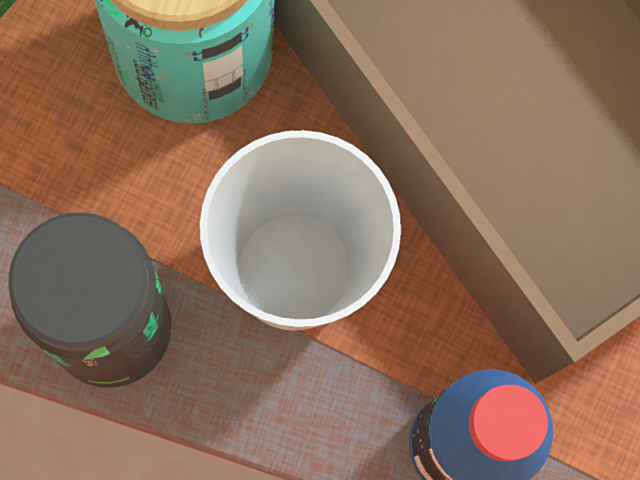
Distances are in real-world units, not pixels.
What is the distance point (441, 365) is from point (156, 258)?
155mm

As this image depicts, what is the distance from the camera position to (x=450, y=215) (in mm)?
654

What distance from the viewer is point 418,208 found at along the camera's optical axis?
2.299 feet

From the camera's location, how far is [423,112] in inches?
28.69

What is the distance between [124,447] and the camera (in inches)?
51.49

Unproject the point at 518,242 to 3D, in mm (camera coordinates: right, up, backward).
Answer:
(102, -1, -716)

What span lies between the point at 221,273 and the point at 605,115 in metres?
0.240

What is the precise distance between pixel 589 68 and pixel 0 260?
0.324m

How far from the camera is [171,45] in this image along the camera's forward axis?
1.987ft

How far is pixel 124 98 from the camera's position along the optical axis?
0.726 metres

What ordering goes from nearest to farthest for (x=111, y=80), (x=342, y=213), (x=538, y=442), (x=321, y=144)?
(x=538, y=442), (x=321, y=144), (x=342, y=213), (x=111, y=80)

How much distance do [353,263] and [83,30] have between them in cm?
19.1

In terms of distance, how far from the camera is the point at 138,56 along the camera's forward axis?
0.633m

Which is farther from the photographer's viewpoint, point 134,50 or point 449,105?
point 449,105

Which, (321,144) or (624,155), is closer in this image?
(321,144)

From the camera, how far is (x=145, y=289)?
22.43 inches

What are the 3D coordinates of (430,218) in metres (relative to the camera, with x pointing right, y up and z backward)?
(0.055, 0.011, -0.691)
